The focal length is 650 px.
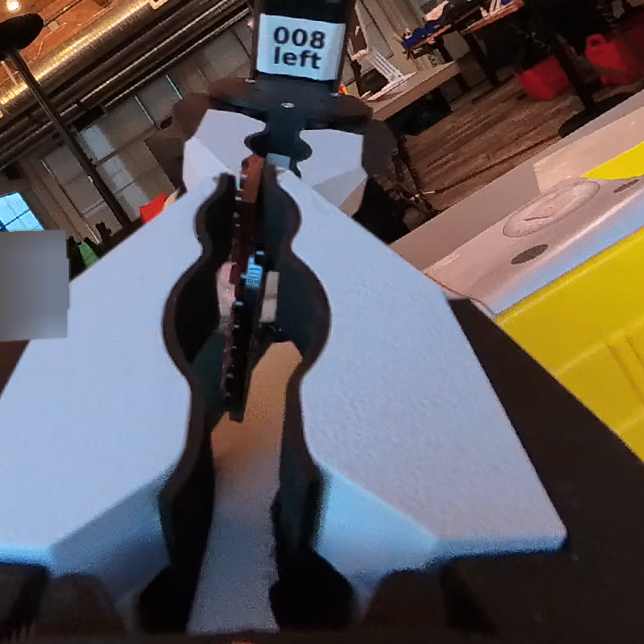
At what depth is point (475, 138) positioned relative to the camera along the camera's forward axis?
4778 mm

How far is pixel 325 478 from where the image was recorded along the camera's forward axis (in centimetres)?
7.4

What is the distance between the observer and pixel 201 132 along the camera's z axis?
225 mm

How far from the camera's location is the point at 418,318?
0.095 meters

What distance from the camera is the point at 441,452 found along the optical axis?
0.256 feet

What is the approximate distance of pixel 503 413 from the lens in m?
0.083

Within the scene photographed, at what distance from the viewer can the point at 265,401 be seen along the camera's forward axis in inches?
23.30
